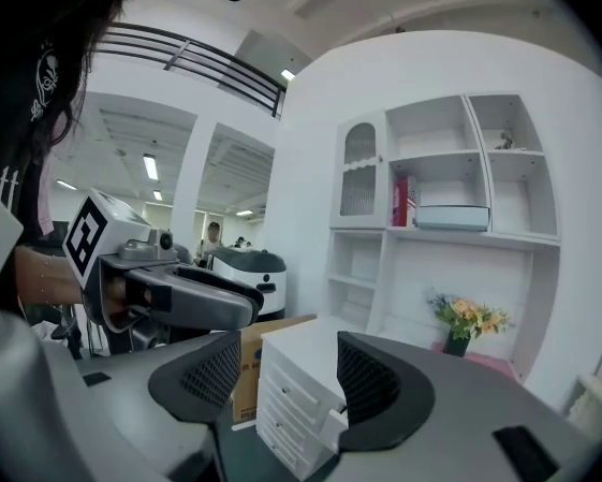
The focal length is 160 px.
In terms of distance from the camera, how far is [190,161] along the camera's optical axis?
4.155 feet

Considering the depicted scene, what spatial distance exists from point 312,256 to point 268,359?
0.839 meters

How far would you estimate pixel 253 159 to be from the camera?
2.478 metres

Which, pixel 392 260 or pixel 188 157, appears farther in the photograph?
pixel 188 157

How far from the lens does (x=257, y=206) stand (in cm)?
385.4

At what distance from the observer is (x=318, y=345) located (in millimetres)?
586

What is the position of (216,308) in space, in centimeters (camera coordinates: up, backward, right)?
(-4.8, -10.0, -6.0)

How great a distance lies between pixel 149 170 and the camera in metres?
2.146

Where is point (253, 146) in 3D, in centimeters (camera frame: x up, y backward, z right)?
(120.9, -186.5, -58.7)

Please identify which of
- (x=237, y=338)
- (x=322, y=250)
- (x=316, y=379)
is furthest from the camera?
(x=322, y=250)

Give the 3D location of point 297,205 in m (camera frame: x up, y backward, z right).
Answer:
(0.329, -1.486, -0.029)

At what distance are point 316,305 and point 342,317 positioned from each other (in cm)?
32.0

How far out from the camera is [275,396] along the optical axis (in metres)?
0.499

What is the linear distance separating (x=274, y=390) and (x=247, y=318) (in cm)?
68.6

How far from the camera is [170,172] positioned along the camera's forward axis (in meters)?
2.875

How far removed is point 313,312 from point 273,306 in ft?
1.091

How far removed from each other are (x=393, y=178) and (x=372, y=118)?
1.161 feet

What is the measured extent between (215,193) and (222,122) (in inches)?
104.28

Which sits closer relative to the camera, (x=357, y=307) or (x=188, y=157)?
(x=357, y=307)

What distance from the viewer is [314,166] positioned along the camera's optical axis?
1.382 meters

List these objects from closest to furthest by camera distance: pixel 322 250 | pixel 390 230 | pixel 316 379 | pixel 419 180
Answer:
pixel 316 379
pixel 390 230
pixel 419 180
pixel 322 250

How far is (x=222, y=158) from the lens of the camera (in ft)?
7.886

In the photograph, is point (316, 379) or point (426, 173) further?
point (426, 173)
